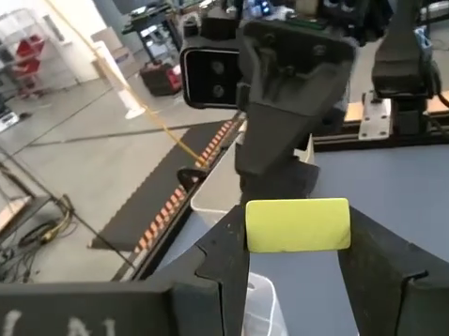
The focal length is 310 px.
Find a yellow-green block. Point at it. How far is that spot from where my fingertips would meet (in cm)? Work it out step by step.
Where the fingertips would meet: pixel (296, 223), depth: about 11.0 cm
Yellow-green block: pixel (301, 224), depth: about 9.1 cm
Forward = object depth - fingertip depth = 9.1 - 11.0 = -1.9 cm
Right of the fingertips: about 0.0 cm
Down from the fingertips: about -0.3 cm
Straight-line distance = sqrt(forward^2 + right^2 + down^2) = sqrt((-1.9)^2 + 0.0^2 + (-0.3)^2) = 1.9 cm
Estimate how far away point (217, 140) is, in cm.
258.3
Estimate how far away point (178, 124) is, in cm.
312.7
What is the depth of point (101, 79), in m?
5.182
